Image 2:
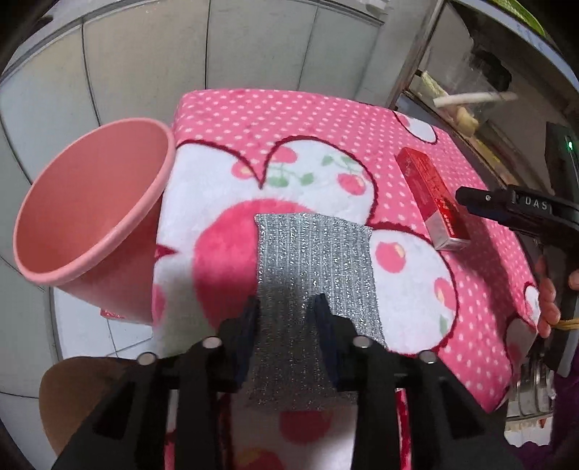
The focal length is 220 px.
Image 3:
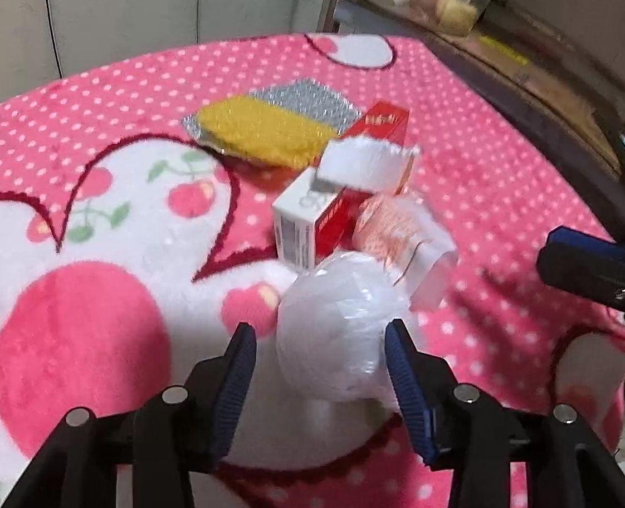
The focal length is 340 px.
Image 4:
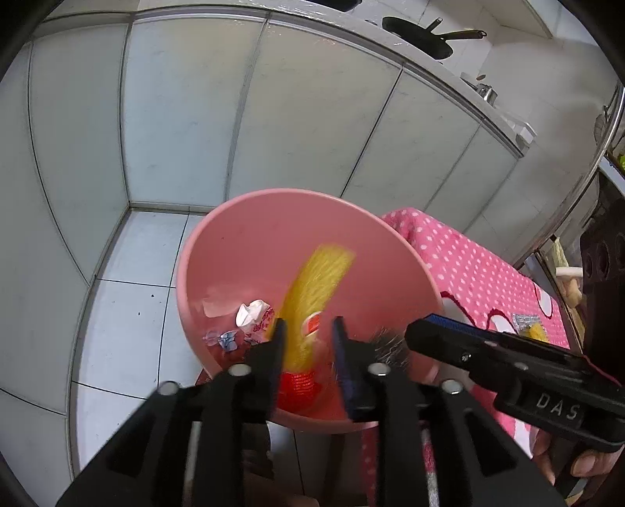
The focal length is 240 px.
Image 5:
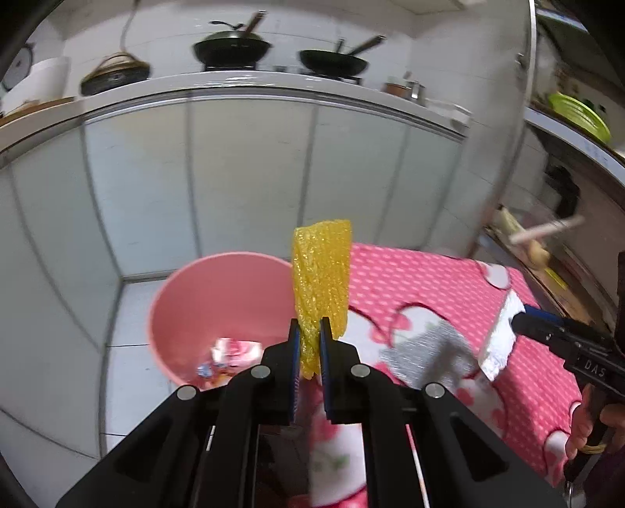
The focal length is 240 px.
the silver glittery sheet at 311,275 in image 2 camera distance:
13.9 cm
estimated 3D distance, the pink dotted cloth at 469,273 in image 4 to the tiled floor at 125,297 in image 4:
78.1 cm
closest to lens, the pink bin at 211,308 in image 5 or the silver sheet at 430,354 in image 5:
The silver sheet
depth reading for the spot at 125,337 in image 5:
63.9 cm
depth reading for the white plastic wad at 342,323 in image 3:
11.9 cm
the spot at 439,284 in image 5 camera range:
36.6 cm
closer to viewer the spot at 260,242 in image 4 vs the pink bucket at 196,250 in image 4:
The pink bucket at 196,250 in image 4
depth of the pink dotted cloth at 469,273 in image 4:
26.5 cm
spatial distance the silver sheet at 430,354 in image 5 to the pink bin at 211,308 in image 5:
33.4 cm
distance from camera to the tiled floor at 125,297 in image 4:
53.0 cm
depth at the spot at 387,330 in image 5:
28.2 cm
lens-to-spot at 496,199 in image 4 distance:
88.7 cm
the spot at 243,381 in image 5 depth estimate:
7.0 cm
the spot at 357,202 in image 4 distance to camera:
86.3 cm
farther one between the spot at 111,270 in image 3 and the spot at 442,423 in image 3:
The spot at 111,270 in image 3
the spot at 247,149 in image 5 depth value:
67.0 cm
